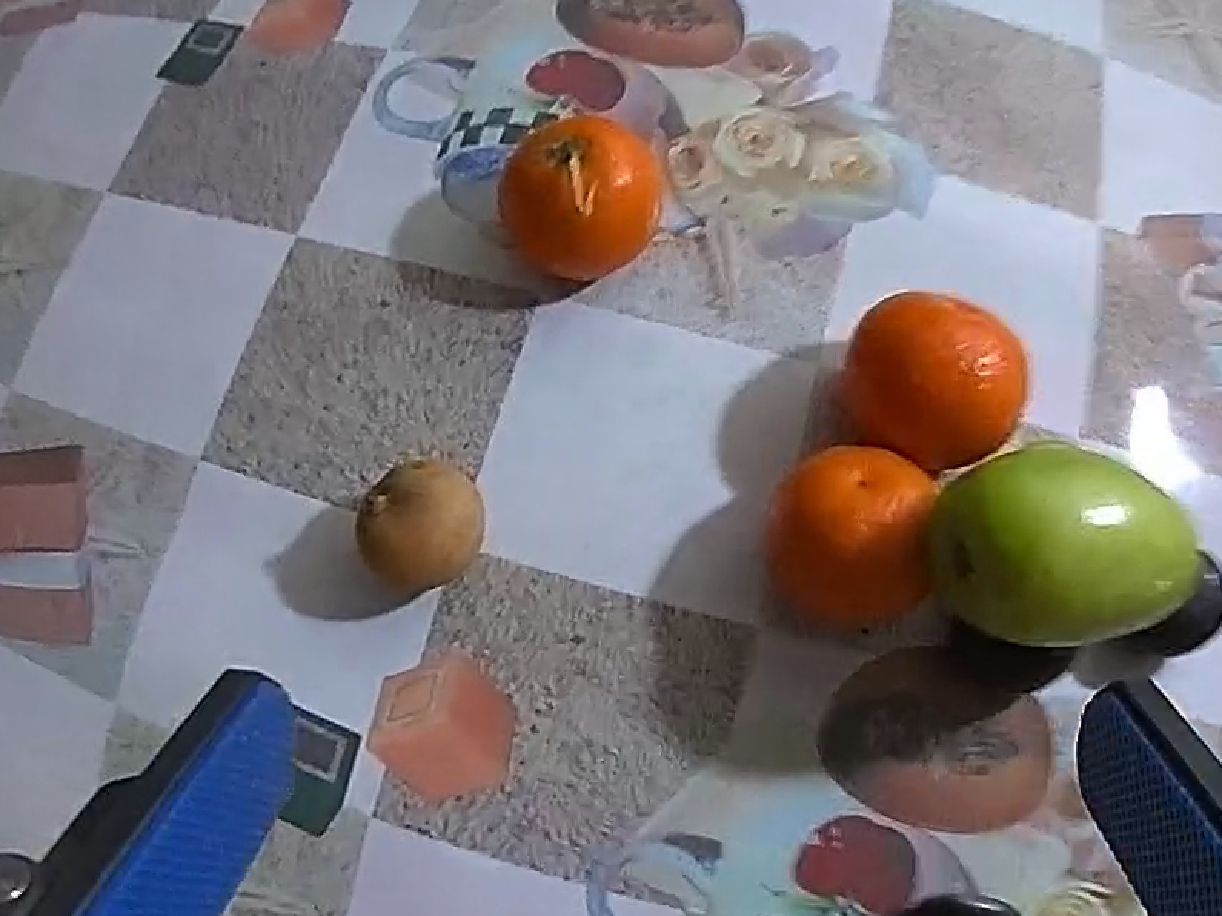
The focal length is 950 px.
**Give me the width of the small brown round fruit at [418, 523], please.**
2.7 centimetres

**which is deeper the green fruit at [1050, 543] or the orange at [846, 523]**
the orange

